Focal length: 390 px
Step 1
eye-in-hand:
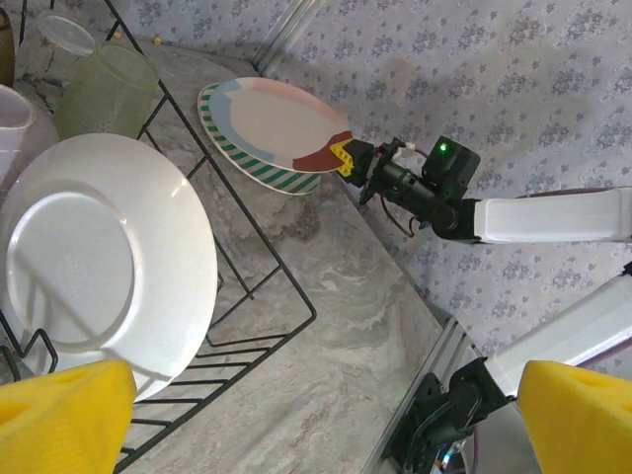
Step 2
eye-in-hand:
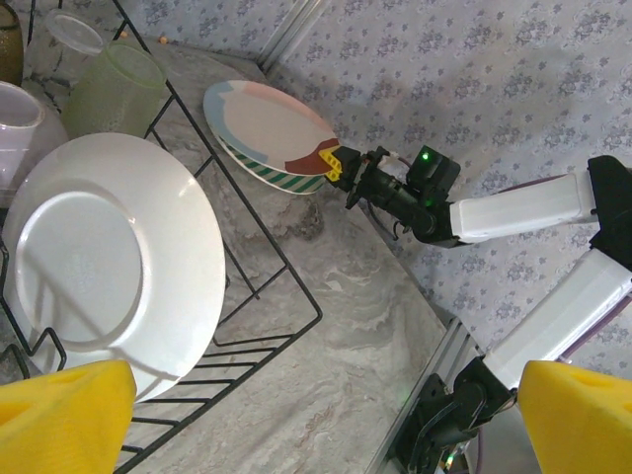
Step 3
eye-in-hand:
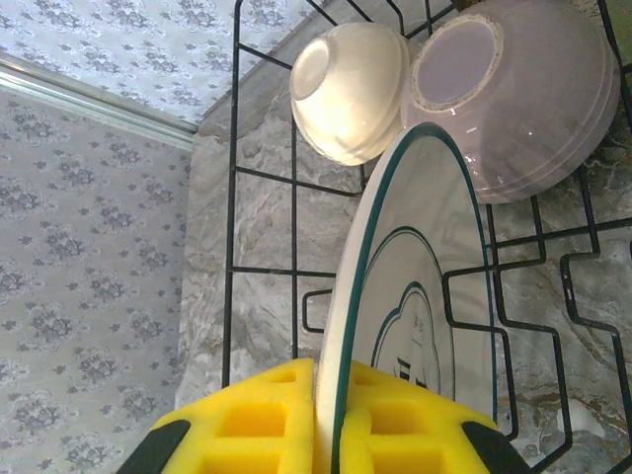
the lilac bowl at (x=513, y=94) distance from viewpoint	6.9 inches
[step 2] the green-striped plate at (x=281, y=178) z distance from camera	24.3 inches
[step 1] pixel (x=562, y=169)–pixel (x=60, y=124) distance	29.4 inches
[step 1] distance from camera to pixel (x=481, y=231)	20.4 inches
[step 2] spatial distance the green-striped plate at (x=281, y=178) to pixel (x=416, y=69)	14.9 inches
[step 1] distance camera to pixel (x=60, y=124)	14.9 inches
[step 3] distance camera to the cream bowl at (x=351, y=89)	10.8 inches
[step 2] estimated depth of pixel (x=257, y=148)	24.2 inches
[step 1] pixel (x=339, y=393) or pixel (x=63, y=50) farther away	Pixel (x=339, y=393)
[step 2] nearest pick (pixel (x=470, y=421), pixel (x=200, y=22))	Pixel (x=470, y=421)
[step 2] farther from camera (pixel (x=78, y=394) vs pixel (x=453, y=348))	Pixel (x=453, y=348)
